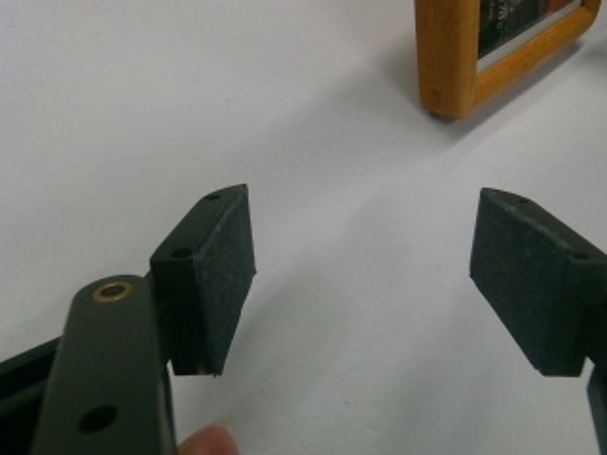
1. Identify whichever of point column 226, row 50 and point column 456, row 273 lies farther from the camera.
point column 226, row 50
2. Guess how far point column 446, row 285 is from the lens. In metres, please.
0.137 m
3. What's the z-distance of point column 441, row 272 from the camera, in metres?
0.139 m
